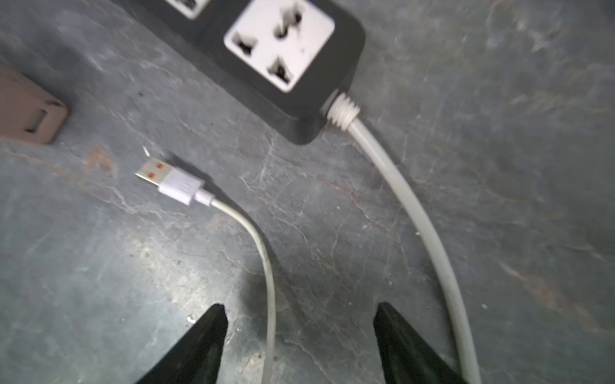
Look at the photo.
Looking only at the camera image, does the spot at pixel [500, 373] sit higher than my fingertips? No
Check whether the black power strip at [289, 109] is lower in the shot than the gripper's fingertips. No
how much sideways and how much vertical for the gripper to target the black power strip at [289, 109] 0.6 centimetres to the left; 7.7 centimetres up
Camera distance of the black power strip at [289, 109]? About 8.6 centimetres
